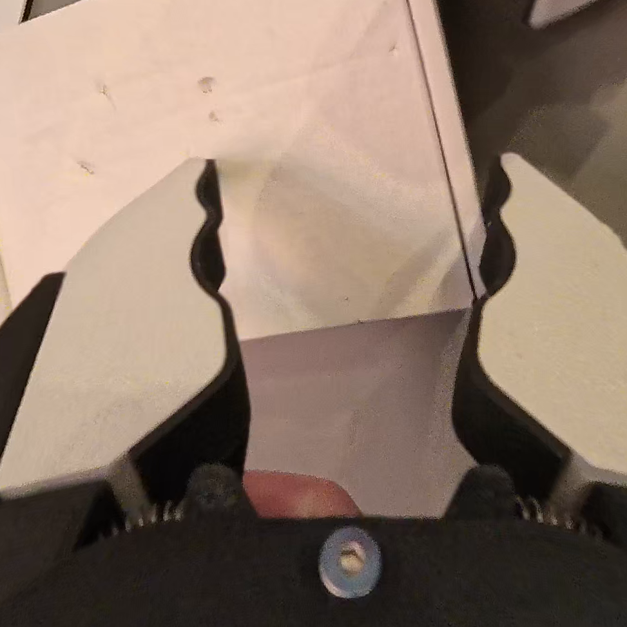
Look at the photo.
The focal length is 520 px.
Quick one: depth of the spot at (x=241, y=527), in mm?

58

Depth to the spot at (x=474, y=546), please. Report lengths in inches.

2.2

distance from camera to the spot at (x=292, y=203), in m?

0.137

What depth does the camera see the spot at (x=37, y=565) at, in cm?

6.1

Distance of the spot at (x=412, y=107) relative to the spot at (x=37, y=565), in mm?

107

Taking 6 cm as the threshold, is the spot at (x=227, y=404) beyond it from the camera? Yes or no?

yes

